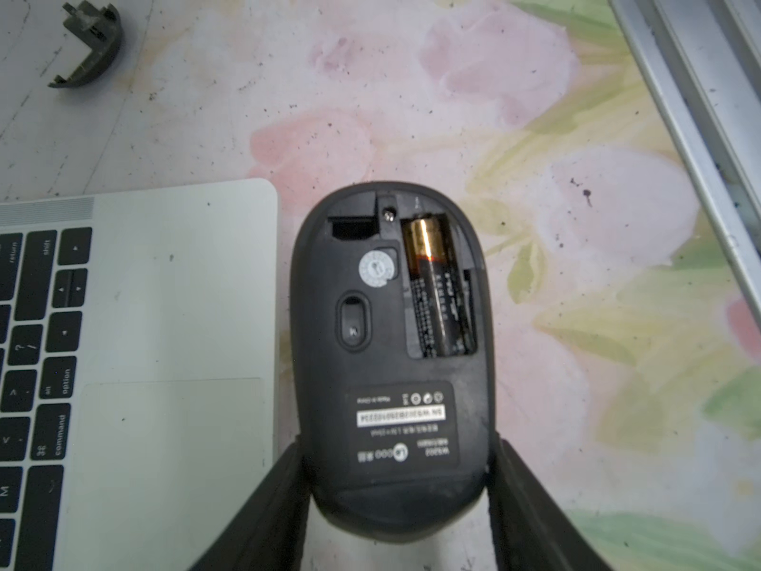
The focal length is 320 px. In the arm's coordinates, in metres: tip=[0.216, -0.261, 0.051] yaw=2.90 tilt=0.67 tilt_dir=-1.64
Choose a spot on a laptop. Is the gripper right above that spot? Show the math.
Laptop: at (183, 305)
Where the gripper would land: (397, 459)
Gap right in the image ≈ -0.100 m
Gap up in the image ≈ 0.047 m
Image right, in the arm's axes = (cos(yaw), sin(yaw)) = (cos(2.90), sin(2.90)) = (-0.971, 0.239)
Image up, in the arm's axes = (-sin(yaw), cos(yaw)) = (-0.239, -0.971)
Move = gap right × image right + gap up × image up = -0.100 × (-0.971, 0.239) + 0.047 × (-0.239, -0.971) = (0.086, -0.070) m
Goal = tip + move = (0.216, -0.261) + (0.086, -0.070) = (0.302, -0.331) m
Distance to move = √(0.086² + (-0.070)²) = 0.111 m
Lined up (within 0.02 m)? 0.111 ≥ 0.02, so no
